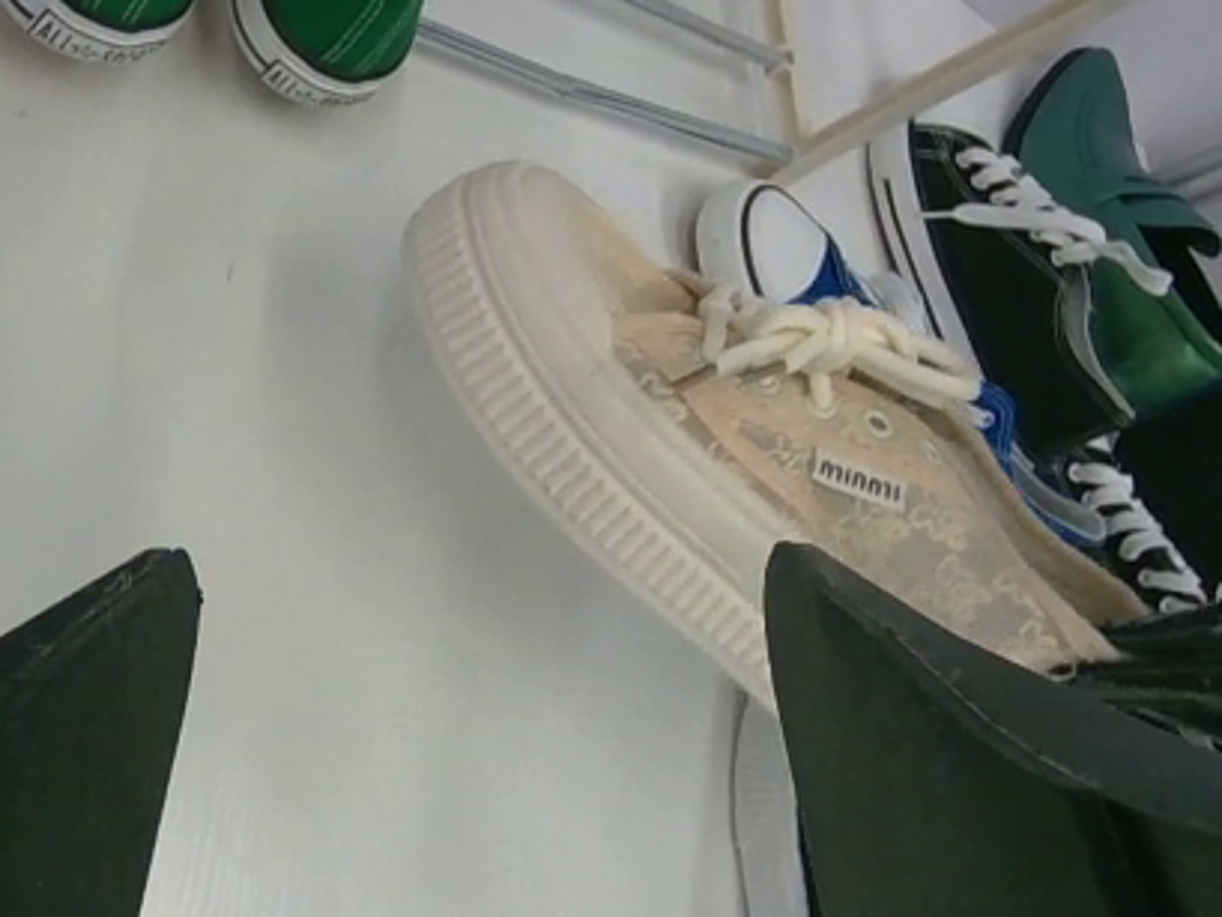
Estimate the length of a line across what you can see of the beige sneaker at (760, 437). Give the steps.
Physical span ≈ 9.6 cm
Edge pixels: (632, 585), (871, 310)
Apparent span = √((871 - 632)² + (585 - 310)²) = 364 px
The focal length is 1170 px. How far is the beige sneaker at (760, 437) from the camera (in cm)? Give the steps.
Distance from the camera = focal length · physical span / apparent span = 1170 · 9.6 / 364 = 30.9 cm
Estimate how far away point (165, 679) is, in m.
0.14
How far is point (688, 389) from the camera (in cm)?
30.4
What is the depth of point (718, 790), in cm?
48.8
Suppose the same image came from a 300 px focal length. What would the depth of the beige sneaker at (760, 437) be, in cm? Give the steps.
Distance from the camera = focal length · physical span / apparent span = 300 · 9.6 / 364 = 7.9 cm
